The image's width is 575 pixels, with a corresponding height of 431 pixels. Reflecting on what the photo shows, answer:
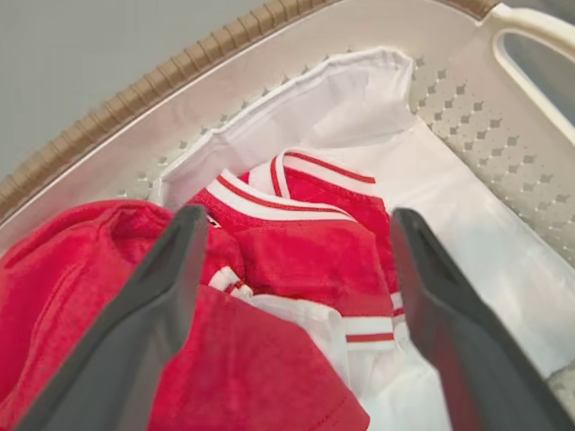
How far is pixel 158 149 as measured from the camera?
21.0 centimetres

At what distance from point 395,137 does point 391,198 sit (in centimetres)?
3.9

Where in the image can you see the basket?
(59, 146)

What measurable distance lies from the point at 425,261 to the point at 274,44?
0.148m

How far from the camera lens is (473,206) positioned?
26.7 cm

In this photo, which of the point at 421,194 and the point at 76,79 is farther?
the point at 76,79

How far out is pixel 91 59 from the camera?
34.0cm

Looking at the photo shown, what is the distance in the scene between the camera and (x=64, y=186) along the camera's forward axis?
0.183 m

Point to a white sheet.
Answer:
(510, 277)

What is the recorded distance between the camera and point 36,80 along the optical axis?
13.19 inches

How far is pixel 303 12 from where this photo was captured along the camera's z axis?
0.197 meters

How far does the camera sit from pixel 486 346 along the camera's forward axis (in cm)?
7.1

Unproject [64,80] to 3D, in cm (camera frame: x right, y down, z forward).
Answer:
(-16.7, -10.2, 33.6)

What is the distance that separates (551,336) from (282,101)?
0.616 feet

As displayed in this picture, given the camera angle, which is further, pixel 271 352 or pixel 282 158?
pixel 282 158

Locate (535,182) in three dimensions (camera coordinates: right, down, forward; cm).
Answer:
(13.0, -1.8, 23.7)

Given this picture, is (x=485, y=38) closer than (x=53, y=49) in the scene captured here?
Yes

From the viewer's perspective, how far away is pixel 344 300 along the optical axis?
22.0 centimetres

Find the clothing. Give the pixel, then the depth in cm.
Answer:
(247, 409), 20.1 cm

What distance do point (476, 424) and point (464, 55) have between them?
0.649 feet
